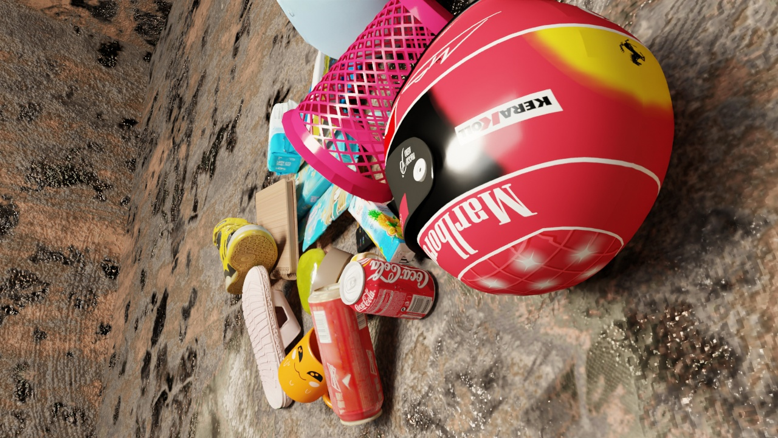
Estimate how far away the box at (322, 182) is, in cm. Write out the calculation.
Edges: (294, 109), (311, 245)
Real span across the line of sight ≈ 22.6 cm
Apparent span = √((311 − 294)² + (245 − 109)²) = 137 px
Focal length ≈ 560 px
Depth = focal length × real span ÷ apparent span = 560 × 22.6 ÷ 137 = 92.4 cm
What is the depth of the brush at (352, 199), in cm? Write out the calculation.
Edges: (355, 166), (354, 218)
Real span across the line of sight ≈ 8.1 cm
Apparent span = √((355 − 354)² + (218 − 166)²) = 52 px
Depth = focal length × real span ÷ apparent span = 560 × 8.1 ÷ 52 = 87.2 cm
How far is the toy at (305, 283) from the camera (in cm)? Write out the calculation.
Edges: (320, 248), (304, 311)
Real span across the line of sight ≈ 10.3 cm
Apparent span = √((320 − 304)² + (311 − 248)²) = 65 px
Depth = focal length × real span ÷ apparent span = 560 × 10.3 ÷ 65 = 88.7 cm
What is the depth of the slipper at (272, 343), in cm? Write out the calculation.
Edges: (252, 266), (290, 404)
Real span across the line of sight ≈ 24.2 cm
Apparent span = √((290 − 252)² + (404 − 266)²) = 143 px
Depth = focal length × real span ÷ apparent span = 560 × 24.2 ÷ 143 = 94.8 cm
